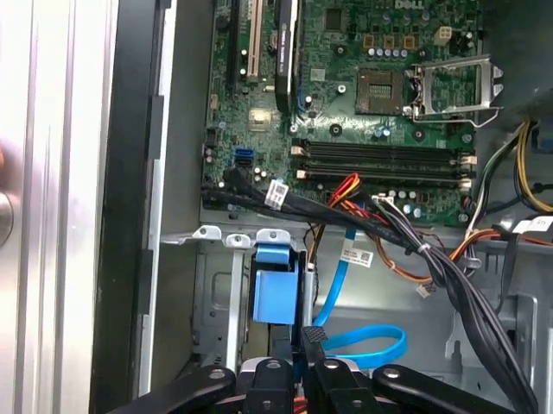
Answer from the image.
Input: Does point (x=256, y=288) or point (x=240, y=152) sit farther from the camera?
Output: It's point (x=240, y=152).
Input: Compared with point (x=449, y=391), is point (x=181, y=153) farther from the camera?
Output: yes
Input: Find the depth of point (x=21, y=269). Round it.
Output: 35 cm, roughly.
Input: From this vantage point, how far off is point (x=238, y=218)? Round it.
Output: 33 cm from the camera.
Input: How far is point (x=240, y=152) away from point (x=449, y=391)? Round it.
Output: Roughly 25 cm in a straight line.
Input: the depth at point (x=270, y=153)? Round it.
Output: The camera is 32 cm from point (x=270, y=153).
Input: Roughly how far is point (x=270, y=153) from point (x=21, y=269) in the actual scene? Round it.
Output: They're about 28 cm apart.
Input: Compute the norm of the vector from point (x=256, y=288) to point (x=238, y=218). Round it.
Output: About 16 cm.
